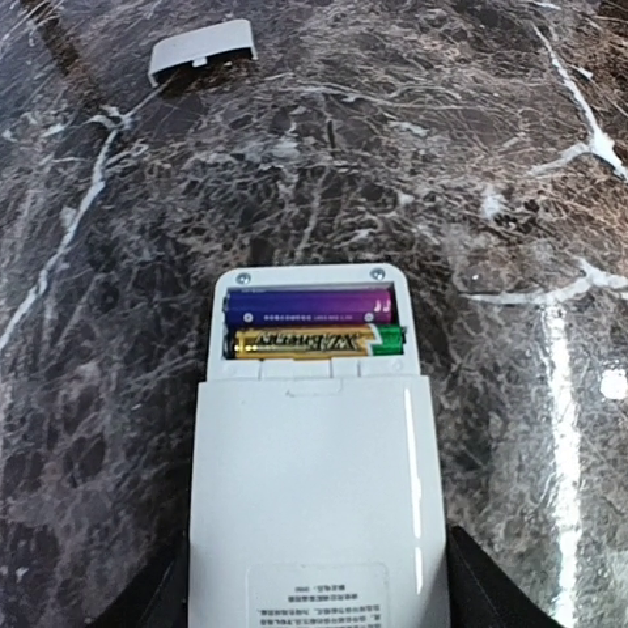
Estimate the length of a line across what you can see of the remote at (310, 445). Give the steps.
Physical size ~ 5.4 cm
Edge pixels: (194, 445), (436, 445)
Size in the image = 436 - 194 = 242 px
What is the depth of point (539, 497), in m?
0.10
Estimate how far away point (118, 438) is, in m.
0.13
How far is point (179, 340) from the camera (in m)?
0.14
